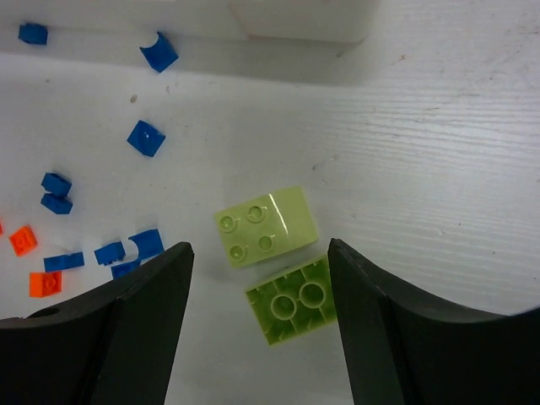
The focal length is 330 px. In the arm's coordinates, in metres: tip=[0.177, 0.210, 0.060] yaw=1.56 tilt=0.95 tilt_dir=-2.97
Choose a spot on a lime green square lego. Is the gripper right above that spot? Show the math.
Lime green square lego: pixel (271, 225)
Going straight down, the gripper lands at: (270, 245)
Error right in the picture ≈ 0.000 m
Error up in the picture ≈ 0.010 m
Picture right, in the arm's axes = (cos(yaw), sin(yaw)) = (cos(1.56), sin(1.56)) = (0.011, 1.000)
Picture up, in the arm's axes = (-sin(yaw), cos(yaw)) = (-1.000, 0.011)
Move = error right × picture right + error up × picture up = 0.000 × (0.011, 1.000) + 0.010 × (-1.000, 0.011) = (-0.010, 0.000) m
Goal = tip + move = (0.177, 0.210) + (-0.010, 0.000) = (0.167, 0.210) m
Length of the move = √((-0.010)² + 0.000²) = 0.010 m
Lined up (within 0.02 m)? 0.010 < 0.02, so yes
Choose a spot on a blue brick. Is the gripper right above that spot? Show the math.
Blue brick: pixel (111, 253)
Going straight down, the gripper lands at: (270, 245)
Error right in the picture ≈ -0.106 m
Error up in the picture ≈ -0.007 m
Picture right, in the arm's axes = (cos(yaw), sin(yaw)) = (cos(1.56), sin(1.56)) = (0.011, 1.000)
Picture up, in the arm's axes = (-sin(yaw), cos(yaw)) = (-1.000, 0.011)
Move = error right × picture right + error up × picture up = -0.106 × (0.011, 1.000) + (-0.007) × (-1.000, 0.011) = (0.006, -0.106) m
Goal = tip + move = (0.177, 0.210) + (0.006, -0.106) = (0.183, 0.104) m
Length of the move = √(0.006² + (-0.106)²) = 0.106 m
Lined up (within 0.02 m)? 0.106 ≥ 0.02, so no
